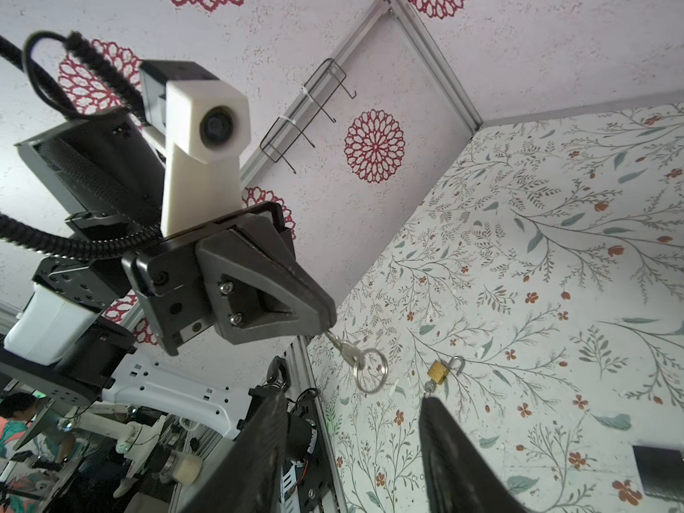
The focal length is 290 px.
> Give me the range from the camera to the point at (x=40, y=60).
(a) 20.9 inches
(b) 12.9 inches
a
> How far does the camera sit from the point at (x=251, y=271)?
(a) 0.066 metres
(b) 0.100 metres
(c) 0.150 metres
c
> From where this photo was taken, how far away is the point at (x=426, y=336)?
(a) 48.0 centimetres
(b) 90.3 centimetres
a
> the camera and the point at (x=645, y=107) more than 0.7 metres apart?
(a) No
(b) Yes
a
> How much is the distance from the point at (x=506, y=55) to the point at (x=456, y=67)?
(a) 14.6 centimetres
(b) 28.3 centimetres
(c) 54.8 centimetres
a
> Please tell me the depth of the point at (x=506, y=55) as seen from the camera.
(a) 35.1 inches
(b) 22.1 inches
b
